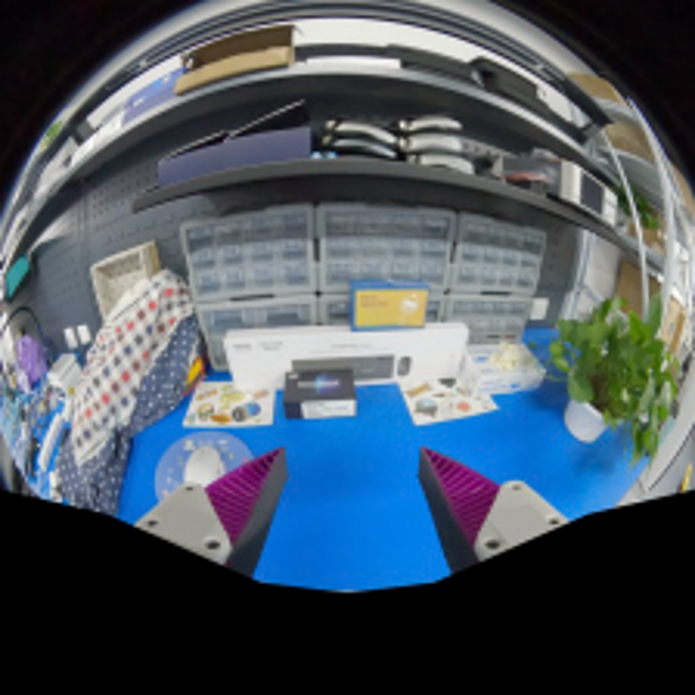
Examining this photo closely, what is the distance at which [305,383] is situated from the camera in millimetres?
542

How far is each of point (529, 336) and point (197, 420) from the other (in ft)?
3.42

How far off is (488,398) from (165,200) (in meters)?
0.76

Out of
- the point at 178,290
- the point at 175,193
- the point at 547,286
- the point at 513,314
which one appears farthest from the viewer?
the point at 547,286

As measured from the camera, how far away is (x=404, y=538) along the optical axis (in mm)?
320

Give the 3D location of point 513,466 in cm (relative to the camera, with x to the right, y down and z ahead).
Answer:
(31.3, 22.8, 40.4)

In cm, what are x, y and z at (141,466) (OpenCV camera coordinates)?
(-41.8, 24.3, 38.1)

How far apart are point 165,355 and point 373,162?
0.55 meters

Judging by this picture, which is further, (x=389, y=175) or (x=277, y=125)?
(x=277, y=125)

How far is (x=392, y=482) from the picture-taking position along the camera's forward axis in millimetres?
407

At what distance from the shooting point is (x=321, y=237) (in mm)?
491

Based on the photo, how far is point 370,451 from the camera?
0.46 metres

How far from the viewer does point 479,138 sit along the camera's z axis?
0.49 metres

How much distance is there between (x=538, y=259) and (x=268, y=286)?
0.67 metres

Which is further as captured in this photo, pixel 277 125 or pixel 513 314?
pixel 513 314

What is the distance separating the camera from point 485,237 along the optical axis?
51.0 centimetres

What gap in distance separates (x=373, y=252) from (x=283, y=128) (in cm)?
32.3

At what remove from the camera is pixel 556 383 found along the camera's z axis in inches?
23.36

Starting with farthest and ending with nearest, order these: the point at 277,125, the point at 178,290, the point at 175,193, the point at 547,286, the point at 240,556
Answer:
the point at 547,286 > the point at 178,290 > the point at 277,125 > the point at 175,193 > the point at 240,556

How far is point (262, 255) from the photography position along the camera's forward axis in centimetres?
50.4

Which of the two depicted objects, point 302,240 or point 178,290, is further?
point 178,290

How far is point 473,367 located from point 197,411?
63.0cm

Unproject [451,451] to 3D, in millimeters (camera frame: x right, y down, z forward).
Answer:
(192, 195, 453)
